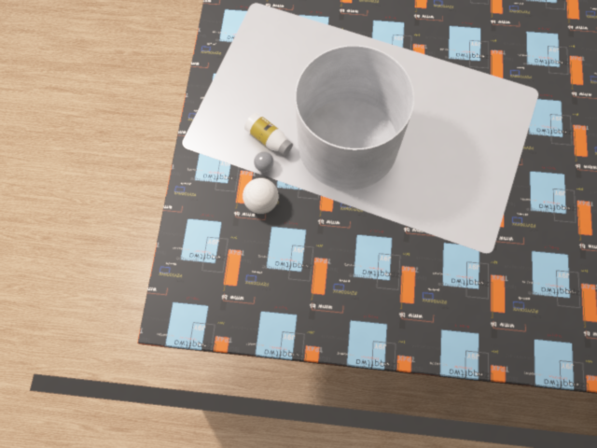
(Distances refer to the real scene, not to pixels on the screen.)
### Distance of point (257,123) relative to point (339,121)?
17 centimetres

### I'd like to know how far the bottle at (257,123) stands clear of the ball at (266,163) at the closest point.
1 centimetre

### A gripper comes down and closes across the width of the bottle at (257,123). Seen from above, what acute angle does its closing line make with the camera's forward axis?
41 degrees

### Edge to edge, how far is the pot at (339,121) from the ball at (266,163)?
5 centimetres

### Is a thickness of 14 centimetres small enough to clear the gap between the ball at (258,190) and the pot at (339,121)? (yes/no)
no

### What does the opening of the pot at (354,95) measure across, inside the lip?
20 centimetres

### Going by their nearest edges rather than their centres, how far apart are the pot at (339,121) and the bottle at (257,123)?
1 centimetre

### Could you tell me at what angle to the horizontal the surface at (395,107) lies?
89 degrees

